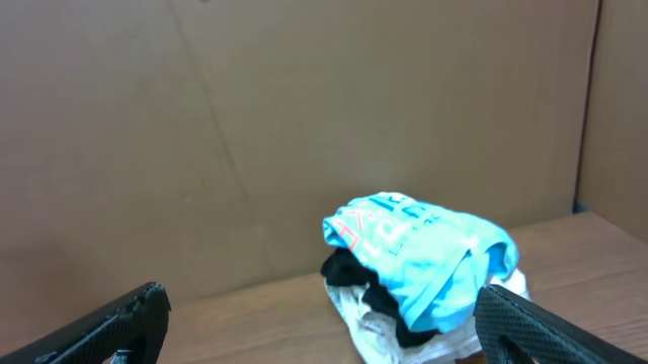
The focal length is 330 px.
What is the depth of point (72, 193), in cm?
57.1
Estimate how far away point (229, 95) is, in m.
0.530
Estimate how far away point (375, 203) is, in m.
0.563
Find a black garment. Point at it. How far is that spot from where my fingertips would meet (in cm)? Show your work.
Where the fingertips would meet: at (320, 301), depth ≈ 9.5 cm
Black garment: at (345, 273), depth ≈ 52.2 cm
Forward = object depth - fingertip depth = 52.2 - 9.5 = 42.7 cm
Right of the fingertips ≈ 4.0 cm
Down from the fingertips ≈ 11.3 cm
Total distance = sqrt(forward^2 + right^2 + down^2) = sqrt(42.7^2 + 4.0^2 + 11.3^2) = 44.4 cm
